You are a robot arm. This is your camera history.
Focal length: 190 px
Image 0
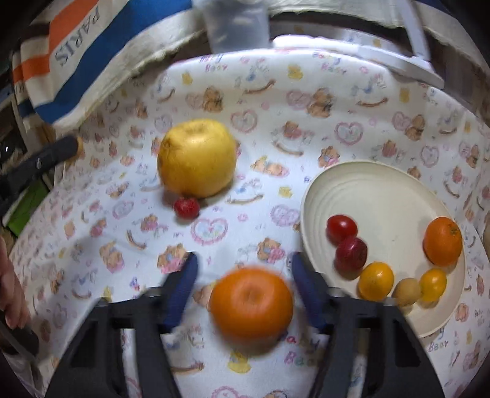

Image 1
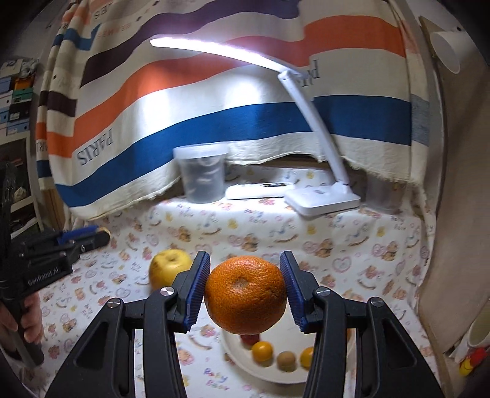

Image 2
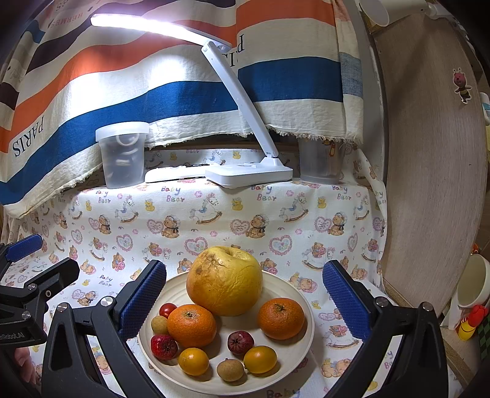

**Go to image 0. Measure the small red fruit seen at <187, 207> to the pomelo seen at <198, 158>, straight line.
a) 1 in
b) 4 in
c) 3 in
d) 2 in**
d)

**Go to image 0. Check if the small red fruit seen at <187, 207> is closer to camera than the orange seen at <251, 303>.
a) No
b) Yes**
a)

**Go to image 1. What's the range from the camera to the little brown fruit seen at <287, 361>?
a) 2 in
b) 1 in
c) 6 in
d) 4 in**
c)

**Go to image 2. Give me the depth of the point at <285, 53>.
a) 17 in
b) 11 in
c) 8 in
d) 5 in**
c)

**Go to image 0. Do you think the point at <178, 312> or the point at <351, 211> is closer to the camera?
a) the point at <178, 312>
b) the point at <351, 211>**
a)

